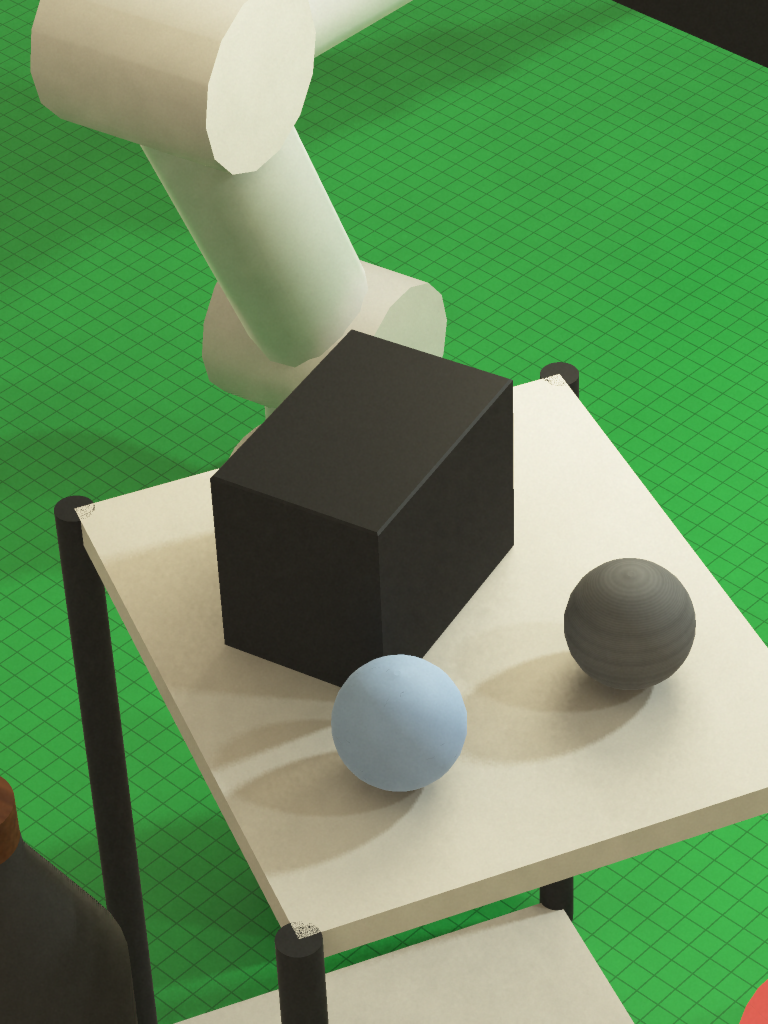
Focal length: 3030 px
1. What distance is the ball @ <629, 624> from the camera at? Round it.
It's about 1.0 m away.
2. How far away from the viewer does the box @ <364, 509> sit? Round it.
About 1.0 m from the camera.
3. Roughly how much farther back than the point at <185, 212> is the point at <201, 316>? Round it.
Roughly 0.3 m.
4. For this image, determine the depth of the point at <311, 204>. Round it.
About 1.3 m.
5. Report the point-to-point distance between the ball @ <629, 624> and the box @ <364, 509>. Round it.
approx 0.1 m
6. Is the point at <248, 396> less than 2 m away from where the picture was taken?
Yes.
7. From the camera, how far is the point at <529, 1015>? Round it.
The camera is 1.3 m from the point at <529, 1015>.
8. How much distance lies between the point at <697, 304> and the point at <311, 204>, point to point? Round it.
Estimated: 0.4 m.
